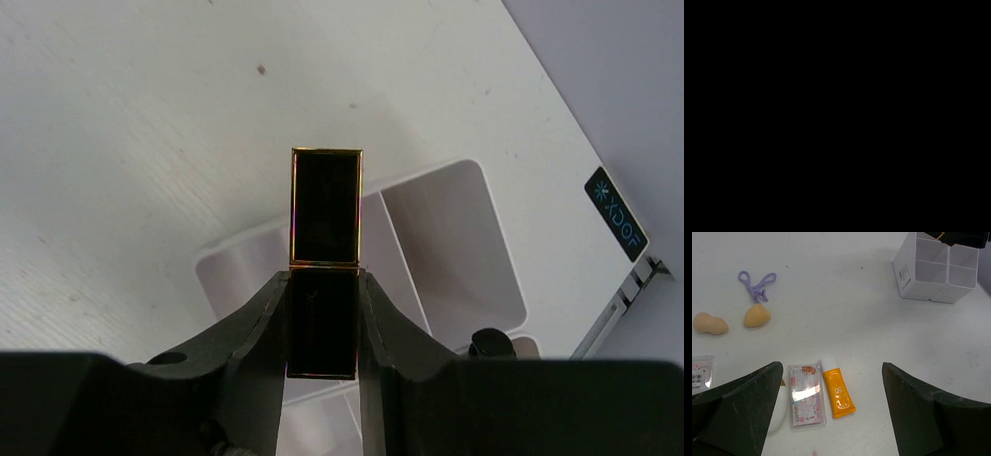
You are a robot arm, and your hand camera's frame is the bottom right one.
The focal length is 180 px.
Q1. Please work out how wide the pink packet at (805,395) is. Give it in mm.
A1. roughly 60 millimeters

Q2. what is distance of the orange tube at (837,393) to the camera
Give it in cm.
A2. roughly 35.2 centimeters

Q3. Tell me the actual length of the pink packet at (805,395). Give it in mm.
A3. roughly 109 millimeters

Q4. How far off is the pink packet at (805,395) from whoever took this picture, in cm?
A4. roughly 34.1 centimeters

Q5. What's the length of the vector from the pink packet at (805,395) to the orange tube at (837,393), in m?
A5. roughly 0.060 meters

